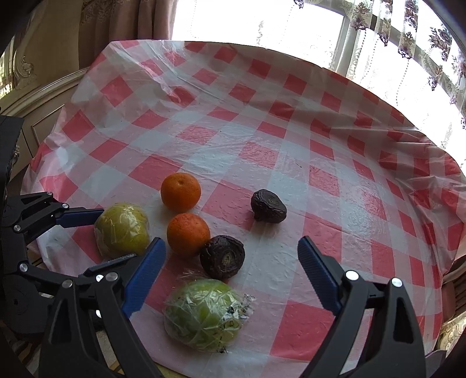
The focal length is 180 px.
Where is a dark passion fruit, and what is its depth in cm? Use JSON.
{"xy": [222, 256], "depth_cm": 13.2}
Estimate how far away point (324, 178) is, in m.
0.267
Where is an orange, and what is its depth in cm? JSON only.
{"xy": [180, 190], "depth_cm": 16.6}
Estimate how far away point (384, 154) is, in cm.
36.2
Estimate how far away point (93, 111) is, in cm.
24.9
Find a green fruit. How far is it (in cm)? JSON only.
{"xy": [122, 233], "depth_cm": 12.9}
